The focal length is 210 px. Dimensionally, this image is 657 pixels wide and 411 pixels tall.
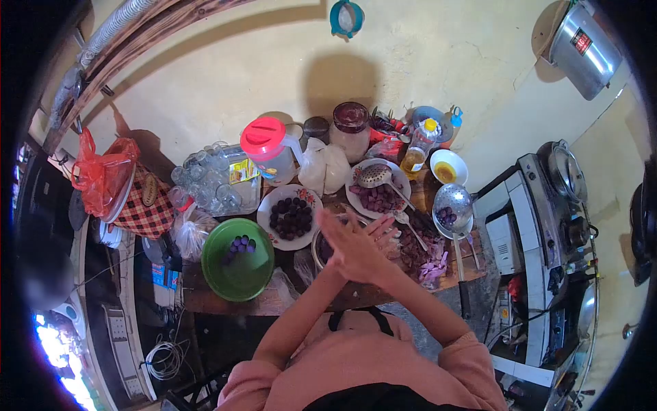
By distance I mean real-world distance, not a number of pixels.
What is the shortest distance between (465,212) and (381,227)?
37.7cm

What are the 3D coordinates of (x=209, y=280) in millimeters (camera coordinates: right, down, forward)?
(-371, 216, 506)

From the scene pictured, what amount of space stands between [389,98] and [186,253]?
2.760 feet

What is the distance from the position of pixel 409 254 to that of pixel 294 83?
0.599 meters

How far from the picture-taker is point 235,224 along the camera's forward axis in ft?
2.021

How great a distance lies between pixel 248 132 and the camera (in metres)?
0.503

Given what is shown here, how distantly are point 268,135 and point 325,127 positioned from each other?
0.218 meters

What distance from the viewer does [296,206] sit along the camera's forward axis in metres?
0.669

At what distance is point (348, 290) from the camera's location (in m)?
0.593

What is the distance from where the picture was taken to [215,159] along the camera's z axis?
69.3 cm

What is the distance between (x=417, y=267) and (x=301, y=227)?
0.376 m

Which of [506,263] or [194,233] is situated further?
[506,263]

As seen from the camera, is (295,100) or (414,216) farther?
(414,216)

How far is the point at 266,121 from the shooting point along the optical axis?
507 mm

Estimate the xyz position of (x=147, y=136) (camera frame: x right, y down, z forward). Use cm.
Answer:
(-111.8, -41.0, 80.1)

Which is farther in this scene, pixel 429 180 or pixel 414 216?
pixel 429 180

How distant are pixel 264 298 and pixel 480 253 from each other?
29.14 inches

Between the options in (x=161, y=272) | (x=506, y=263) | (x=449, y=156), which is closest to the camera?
(x=449, y=156)

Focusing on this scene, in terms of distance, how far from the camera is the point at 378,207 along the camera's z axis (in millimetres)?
641

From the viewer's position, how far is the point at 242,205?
67.1 centimetres

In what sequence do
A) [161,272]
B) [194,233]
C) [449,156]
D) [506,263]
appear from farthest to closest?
[506,263] → [161,272] → [449,156] → [194,233]

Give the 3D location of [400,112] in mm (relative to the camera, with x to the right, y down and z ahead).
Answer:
(218, -325, 656)

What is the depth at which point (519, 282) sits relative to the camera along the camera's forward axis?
42.93 inches
